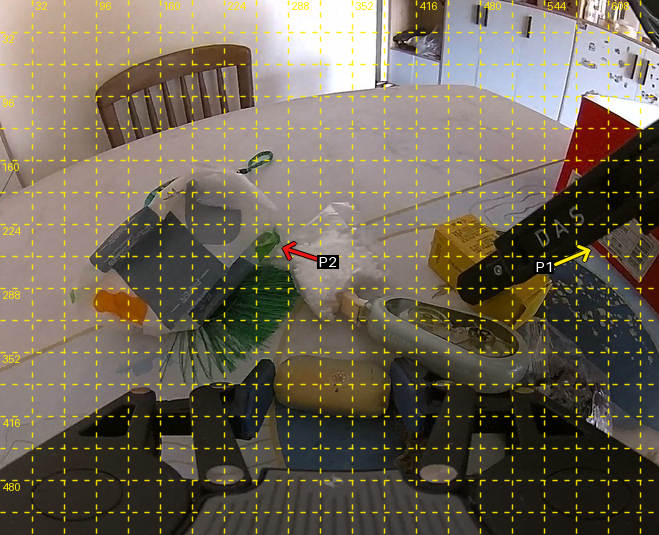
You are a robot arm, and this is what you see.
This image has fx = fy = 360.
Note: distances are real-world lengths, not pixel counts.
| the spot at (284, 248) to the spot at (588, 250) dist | 0.237 metres |
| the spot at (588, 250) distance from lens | 0.239 metres |
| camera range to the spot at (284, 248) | 0.203 metres |
